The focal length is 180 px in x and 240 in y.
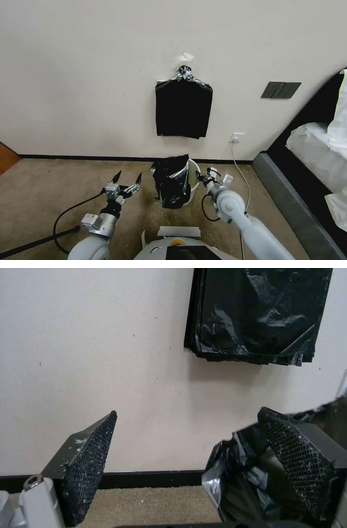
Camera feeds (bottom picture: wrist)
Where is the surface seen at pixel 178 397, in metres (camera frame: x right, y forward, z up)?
(0.020, 0.585, 0.006)

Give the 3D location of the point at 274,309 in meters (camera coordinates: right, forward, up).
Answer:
(0.258, 0.444, 0.173)

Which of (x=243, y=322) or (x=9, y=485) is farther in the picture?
(x=9, y=485)

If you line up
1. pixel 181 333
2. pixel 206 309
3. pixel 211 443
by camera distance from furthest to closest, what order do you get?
pixel 211 443 → pixel 181 333 → pixel 206 309

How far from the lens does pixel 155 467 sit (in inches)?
26.00

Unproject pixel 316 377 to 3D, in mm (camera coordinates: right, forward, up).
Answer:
(520, 635, 60)

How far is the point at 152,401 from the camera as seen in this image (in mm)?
576

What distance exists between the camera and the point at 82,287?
1.483 ft

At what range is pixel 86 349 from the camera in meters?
0.500

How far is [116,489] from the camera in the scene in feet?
2.146

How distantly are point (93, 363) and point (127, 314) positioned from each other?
0.148m

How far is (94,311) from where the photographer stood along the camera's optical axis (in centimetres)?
47.3

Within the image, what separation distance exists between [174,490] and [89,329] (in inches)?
20.03

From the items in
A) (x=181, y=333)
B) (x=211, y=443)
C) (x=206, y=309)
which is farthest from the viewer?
(x=211, y=443)

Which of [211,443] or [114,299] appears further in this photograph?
[211,443]

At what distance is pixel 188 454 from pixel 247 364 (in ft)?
1.040

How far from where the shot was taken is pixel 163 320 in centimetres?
50.3

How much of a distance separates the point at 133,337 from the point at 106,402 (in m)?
0.179

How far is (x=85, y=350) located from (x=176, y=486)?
19.06 inches

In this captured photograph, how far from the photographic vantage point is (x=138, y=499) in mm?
633

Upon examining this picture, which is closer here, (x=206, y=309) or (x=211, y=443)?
(x=206, y=309)

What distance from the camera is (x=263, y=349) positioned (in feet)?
1.547

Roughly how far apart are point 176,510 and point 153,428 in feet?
0.766
